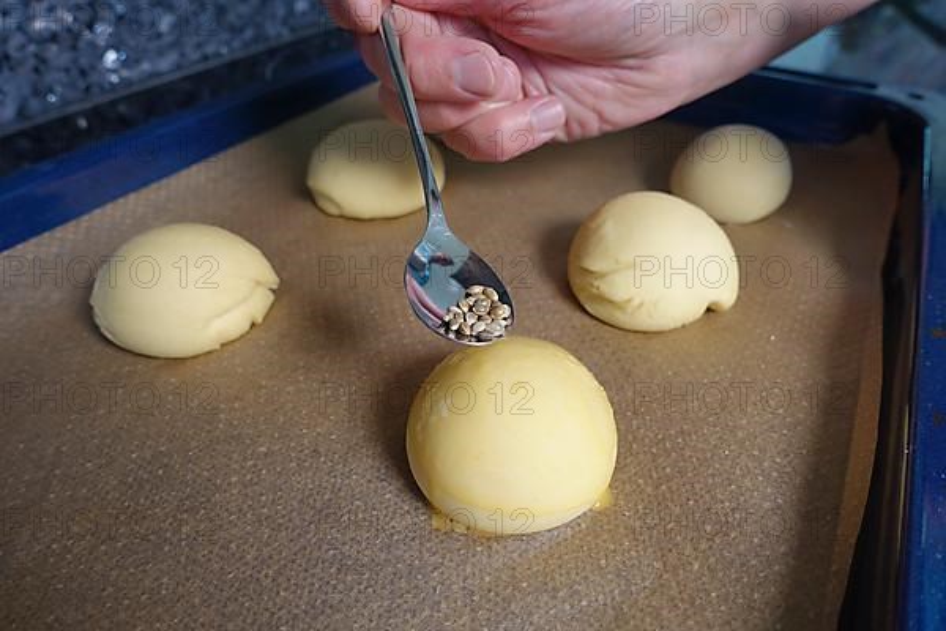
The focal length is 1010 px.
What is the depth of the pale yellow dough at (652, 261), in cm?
37.9
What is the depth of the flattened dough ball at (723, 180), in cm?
43.2
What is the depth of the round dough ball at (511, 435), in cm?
31.1
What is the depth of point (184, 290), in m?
0.37
